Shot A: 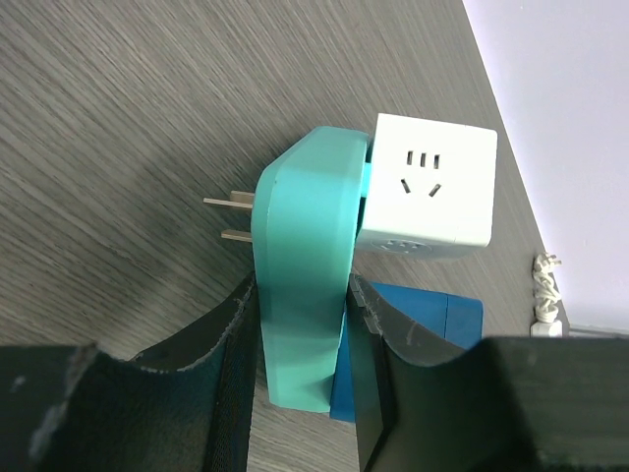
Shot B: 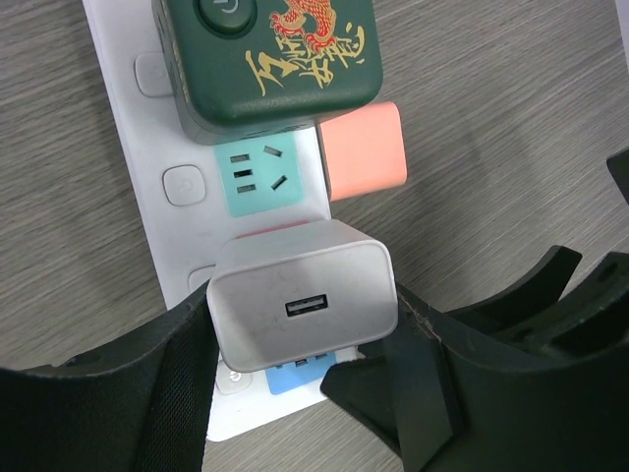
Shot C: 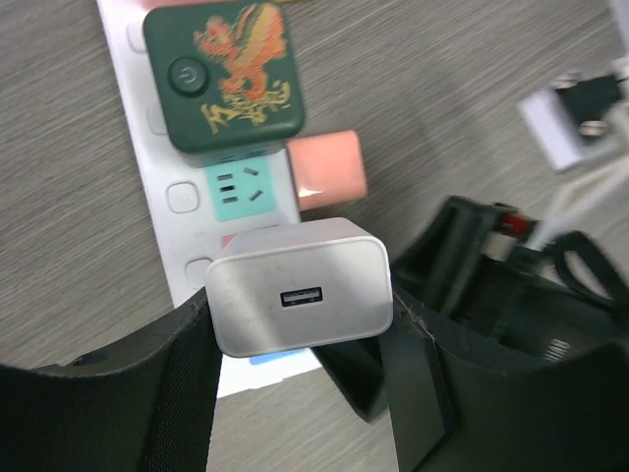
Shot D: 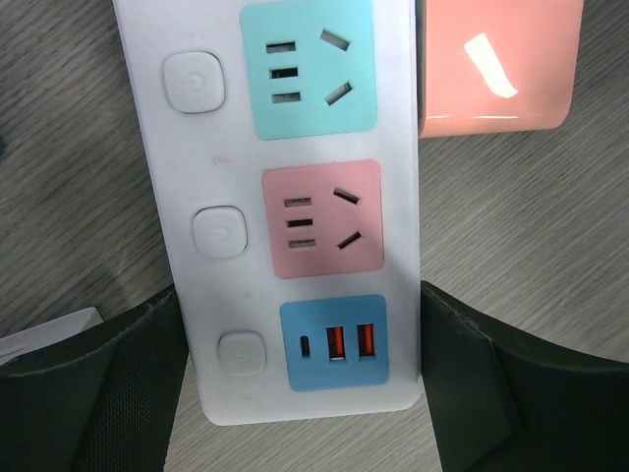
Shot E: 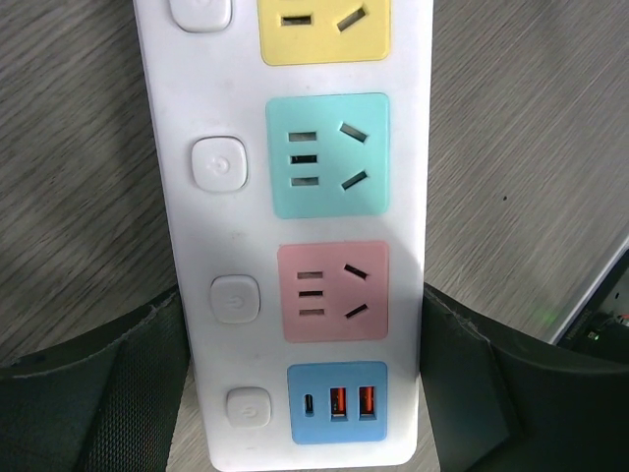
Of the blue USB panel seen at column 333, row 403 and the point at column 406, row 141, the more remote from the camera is the blue USB panel seen at column 333, row 403.
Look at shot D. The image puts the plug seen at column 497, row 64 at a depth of 10.3 cm.
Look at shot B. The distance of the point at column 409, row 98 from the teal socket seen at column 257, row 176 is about 11.2 cm.
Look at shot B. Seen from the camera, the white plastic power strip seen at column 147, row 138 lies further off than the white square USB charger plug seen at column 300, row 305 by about 3.3 cm.
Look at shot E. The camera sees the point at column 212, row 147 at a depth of 10.5 cm.
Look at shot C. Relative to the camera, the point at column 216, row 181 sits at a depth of 20.7 cm.
